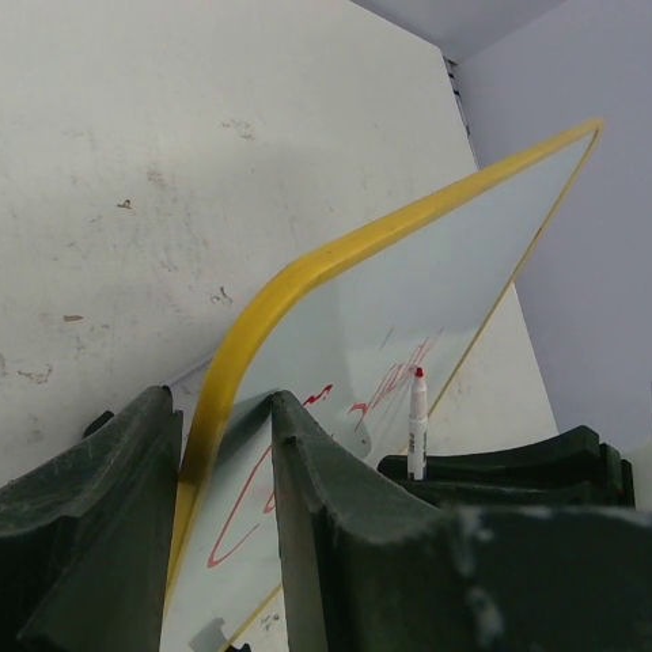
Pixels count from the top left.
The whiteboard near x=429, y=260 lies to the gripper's right.
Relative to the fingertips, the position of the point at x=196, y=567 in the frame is lower.
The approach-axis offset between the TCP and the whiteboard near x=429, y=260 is 2.4 in.
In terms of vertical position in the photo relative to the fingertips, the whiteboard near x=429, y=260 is further up.
